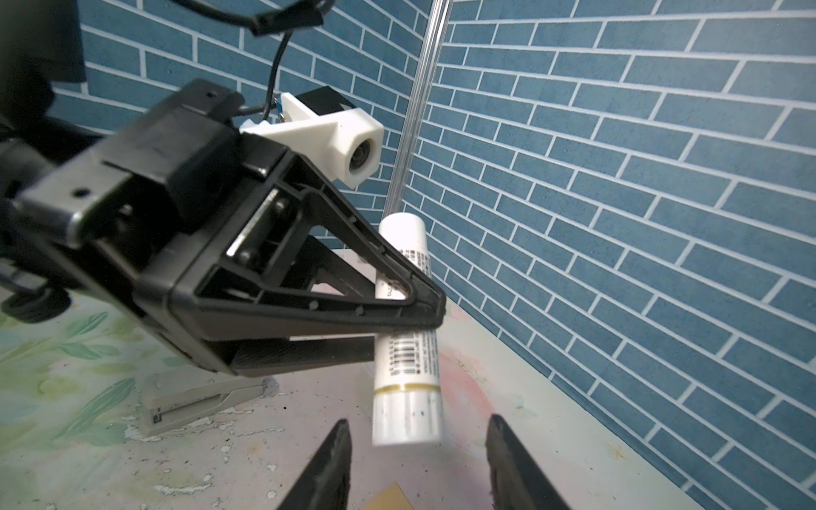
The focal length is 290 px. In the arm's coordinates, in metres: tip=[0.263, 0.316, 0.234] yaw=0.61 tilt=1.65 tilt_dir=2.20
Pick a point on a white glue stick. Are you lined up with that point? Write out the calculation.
White glue stick: at (407, 398)
Going straight down, the gripper lands at: (411, 431)
Error right in the picture ≈ -0.004 m
Error up in the picture ≈ 0.004 m
Picture right, in the arm's axes = (cos(yaw), sin(yaw)) = (cos(0.61), sin(0.61)) = (0.820, 0.573)
Picture up, in the arm's axes = (-sin(yaw), cos(yaw)) = (-0.573, 0.820)
Move = error right × picture right + error up × picture up = -0.004 × (0.820, 0.573) + 0.004 × (-0.573, 0.820) = (-0.006, 0.001) m
Target = tip + move = (0.263, 0.316) + (-0.006, 0.001) = (0.257, 0.317) m
Length of the move = √((-0.006)² + 0.001²) = 0.006 m
Lined up (within 0.02 m)? 0.006 < 0.02, so yes
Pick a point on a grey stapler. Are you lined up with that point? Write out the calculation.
Grey stapler: at (199, 404)
Going straight down, the gripper lands at: (411, 431)
Error right in the picture ≈ -0.164 m
Error up in the picture ≈ 0.157 m
Picture right, in the arm's axes = (cos(yaw), sin(yaw)) = (cos(0.61), sin(0.61)) = (0.820, 0.573)
Picture up, in the arm's axes = (-sin(yaw), cos(yaw)) = (-0.573, 0.820)
Move = error right × picture right + error up × picture up = -0.164 × (0.820, 0.573) + 0.157 × (-0.573, 0.820) = (-0.224, 0.035) m
Target = tip + move = (0.263, 0.316) + (-0.224, 0.035) = (0.039, 0.351) m
Length of the move = √((-0.224)² + 0.035²) = 0.227 m
Lined up (within 0.02 m)? 0.227 ≥ 0.02, so no
